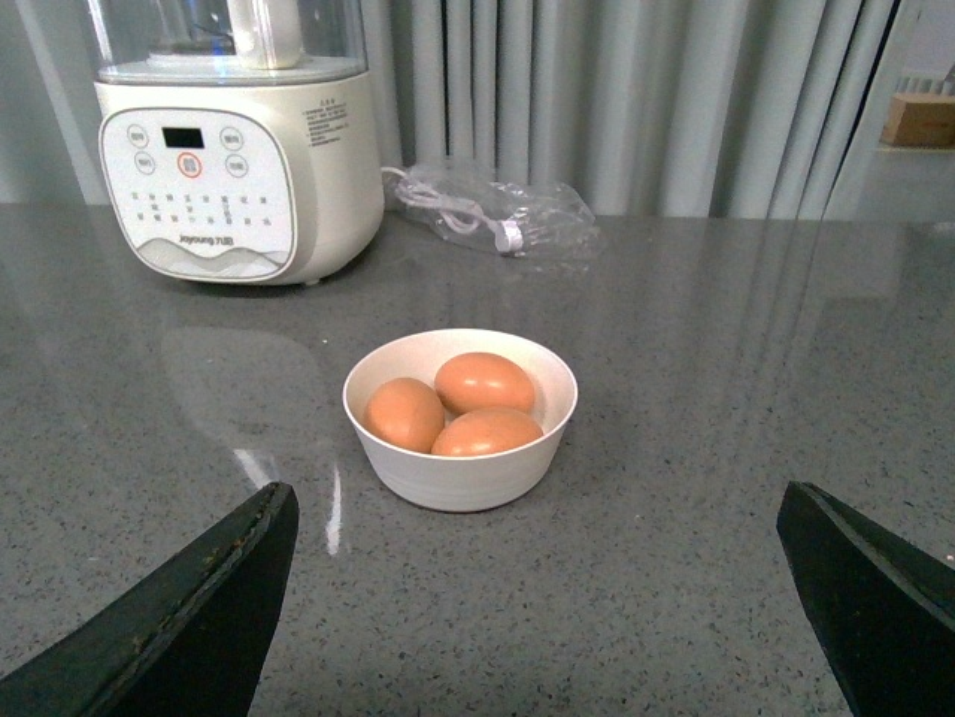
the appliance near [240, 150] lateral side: left
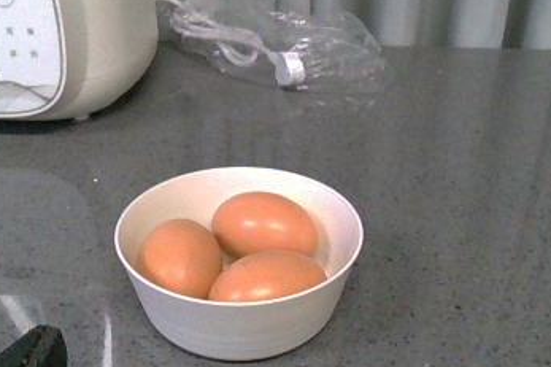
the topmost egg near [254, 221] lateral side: left
